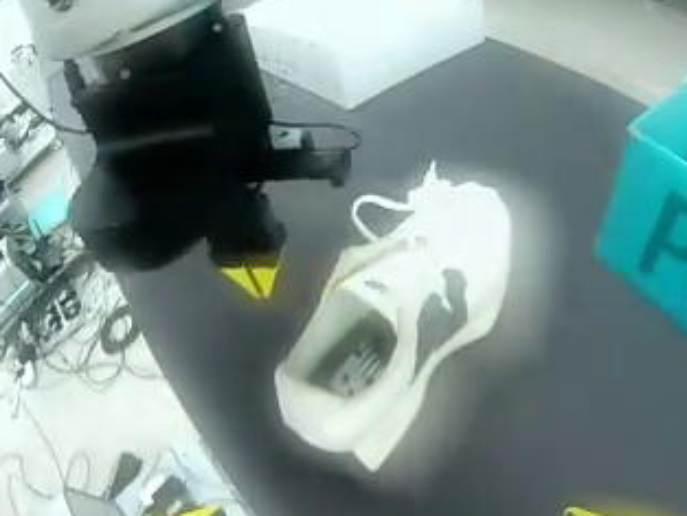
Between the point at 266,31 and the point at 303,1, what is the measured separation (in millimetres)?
118

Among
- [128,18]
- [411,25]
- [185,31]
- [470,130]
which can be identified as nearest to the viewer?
[128,18]

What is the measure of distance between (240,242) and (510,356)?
0.810 feet

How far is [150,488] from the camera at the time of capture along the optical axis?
100.0cm

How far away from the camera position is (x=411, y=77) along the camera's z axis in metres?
0.679

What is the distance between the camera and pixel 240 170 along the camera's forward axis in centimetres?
21.1

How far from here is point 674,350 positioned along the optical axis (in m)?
0.335

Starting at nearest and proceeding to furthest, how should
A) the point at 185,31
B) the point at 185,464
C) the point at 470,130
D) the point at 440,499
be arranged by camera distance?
the point at 185,31 → the point at 440,499 → the point at 470,130 → the point at 185,464

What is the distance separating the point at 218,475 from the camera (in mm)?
1035

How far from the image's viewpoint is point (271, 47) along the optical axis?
0.726 meters

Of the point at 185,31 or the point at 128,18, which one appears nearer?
the point at 128,18

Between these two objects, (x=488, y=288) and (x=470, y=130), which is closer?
(x=488, y=288)

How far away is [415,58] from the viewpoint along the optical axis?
0.664 metres

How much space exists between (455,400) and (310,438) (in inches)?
5.26

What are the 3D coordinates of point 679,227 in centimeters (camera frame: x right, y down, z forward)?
(26.3, -3.8, 30.0)

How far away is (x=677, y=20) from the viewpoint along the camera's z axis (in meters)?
2.282

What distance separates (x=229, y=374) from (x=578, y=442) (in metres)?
0.325

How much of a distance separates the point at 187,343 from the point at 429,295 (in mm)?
273

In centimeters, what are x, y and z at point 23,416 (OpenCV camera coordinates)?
(-130.7, 54.0, 145.5)

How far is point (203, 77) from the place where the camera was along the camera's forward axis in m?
0.177

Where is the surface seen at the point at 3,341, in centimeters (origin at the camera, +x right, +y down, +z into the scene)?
(-157.4, 28.1, 168.7)

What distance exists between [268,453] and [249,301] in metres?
0.166
